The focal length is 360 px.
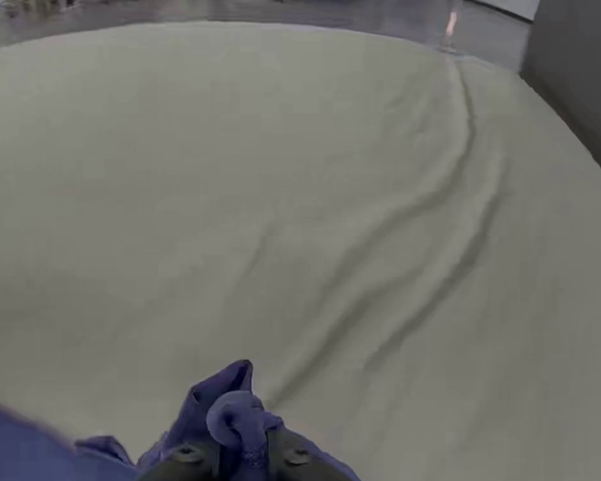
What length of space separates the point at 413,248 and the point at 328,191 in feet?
0.409

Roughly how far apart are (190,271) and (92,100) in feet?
1.543

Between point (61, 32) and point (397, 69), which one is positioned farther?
point (61, 32)

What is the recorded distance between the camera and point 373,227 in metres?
0.415

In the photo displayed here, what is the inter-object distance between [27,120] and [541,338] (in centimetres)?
86.1

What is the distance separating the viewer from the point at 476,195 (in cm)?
48.4

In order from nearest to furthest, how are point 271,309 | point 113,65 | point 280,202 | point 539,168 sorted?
point 271,309 < point 280,202 < point 539,168 < point 113,65

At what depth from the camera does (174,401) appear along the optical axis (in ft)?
0.854

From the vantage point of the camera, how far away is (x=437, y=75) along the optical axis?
793 mm

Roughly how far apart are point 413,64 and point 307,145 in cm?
51.2

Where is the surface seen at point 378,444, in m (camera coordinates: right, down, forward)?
(0.067, 0.158, 0.256)

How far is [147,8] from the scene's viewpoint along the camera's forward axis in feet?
9.770

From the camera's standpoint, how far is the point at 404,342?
0.321 meters

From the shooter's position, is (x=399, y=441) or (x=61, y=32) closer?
(x=399, y=441)

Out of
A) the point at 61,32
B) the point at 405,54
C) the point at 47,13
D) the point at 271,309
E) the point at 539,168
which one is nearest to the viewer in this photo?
the point at 271,309

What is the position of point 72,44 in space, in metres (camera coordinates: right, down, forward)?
(-0.638, -0.603, 0.835)

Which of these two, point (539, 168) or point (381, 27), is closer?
point (539, 168)

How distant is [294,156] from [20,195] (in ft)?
1.269

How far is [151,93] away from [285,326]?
51.6cm

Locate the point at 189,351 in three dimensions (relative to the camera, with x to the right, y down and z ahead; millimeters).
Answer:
(-94, 95, 292)

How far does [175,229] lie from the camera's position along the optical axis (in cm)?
38.3

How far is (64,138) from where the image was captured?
49.3cm

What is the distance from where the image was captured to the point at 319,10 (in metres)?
3.092
